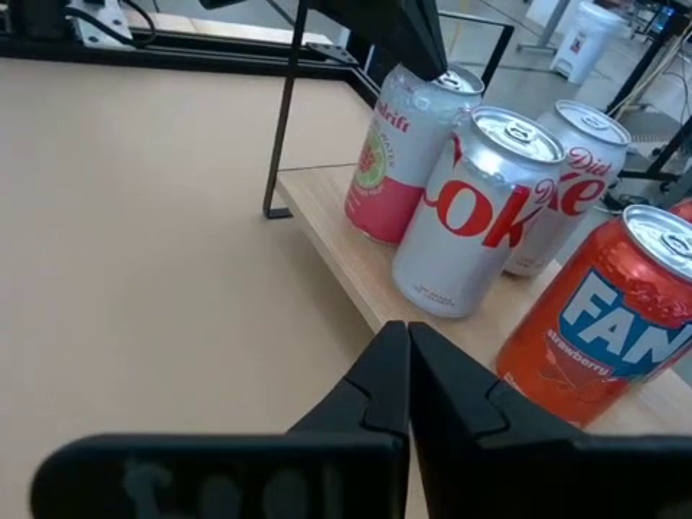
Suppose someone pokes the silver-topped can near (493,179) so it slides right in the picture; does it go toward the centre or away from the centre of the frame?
away from the centre

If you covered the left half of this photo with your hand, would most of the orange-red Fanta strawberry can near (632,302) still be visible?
yes

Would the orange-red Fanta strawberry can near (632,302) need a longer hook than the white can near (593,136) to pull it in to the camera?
no

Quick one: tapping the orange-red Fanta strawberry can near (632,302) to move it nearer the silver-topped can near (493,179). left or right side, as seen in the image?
right

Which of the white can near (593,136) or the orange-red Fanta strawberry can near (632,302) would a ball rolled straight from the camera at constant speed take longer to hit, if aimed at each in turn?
the white can

